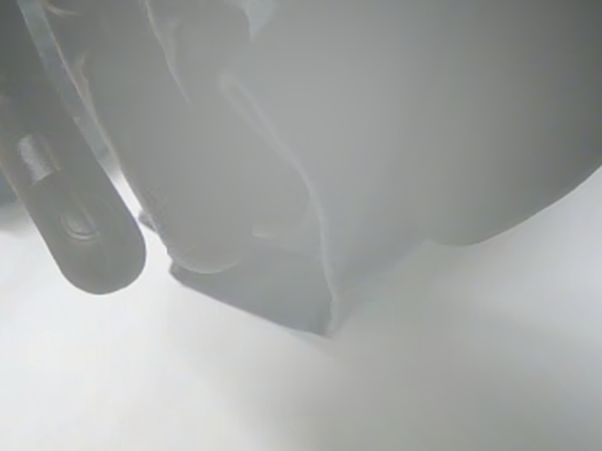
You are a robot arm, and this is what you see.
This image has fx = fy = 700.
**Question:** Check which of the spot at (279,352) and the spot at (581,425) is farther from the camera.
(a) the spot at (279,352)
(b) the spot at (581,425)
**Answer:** a

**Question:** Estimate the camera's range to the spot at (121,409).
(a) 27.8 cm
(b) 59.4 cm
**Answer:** a

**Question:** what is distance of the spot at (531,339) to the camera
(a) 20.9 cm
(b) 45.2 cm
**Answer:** a

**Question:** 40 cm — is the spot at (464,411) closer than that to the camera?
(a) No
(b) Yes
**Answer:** b

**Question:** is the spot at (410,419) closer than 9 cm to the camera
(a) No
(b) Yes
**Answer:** a

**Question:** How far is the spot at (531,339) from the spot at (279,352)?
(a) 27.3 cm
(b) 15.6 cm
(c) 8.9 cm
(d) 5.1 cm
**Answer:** c

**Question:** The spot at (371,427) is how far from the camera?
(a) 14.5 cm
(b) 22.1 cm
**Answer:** b

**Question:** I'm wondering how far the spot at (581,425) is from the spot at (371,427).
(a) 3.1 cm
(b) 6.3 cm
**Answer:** b

